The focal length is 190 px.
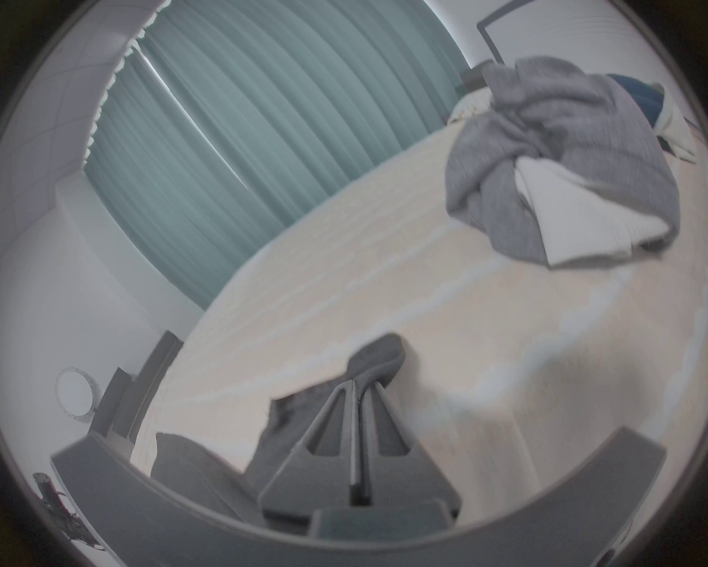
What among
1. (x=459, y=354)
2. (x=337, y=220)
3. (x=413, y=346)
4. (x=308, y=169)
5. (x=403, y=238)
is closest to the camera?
(x=459, y=354)

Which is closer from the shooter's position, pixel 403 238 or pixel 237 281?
pixel 403 238

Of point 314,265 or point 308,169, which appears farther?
point 308,169

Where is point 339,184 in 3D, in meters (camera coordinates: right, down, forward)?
(-0.087, -0.650, 1.169)

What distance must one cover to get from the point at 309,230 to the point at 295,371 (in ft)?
1.785

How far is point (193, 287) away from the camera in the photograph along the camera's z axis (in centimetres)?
175.4

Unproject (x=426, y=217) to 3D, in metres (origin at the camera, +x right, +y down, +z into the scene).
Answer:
(0.097, -0.086, 0.237)

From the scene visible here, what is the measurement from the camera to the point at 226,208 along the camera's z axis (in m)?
1.254

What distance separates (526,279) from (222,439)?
0.333 m

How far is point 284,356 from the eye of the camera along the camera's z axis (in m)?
0.205

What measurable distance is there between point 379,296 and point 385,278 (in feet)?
0.079

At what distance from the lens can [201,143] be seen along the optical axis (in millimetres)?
932

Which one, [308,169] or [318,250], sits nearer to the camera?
[318,250]

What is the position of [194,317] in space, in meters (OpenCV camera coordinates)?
(-1.873, 0.401, 1.837)

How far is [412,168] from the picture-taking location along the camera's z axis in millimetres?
468

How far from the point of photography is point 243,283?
28.59 inches

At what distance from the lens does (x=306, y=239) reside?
57.0 cm

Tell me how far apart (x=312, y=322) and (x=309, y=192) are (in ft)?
3.947

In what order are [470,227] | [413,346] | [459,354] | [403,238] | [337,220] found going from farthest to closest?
1. [337,220]
2. [403,238]
3. [470,227]
4. [413,346]
5. [459,354]

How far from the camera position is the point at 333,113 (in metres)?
0.906

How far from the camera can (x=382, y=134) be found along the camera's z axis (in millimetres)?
993

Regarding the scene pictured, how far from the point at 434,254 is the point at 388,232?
0.106 meters

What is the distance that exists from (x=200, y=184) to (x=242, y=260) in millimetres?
731
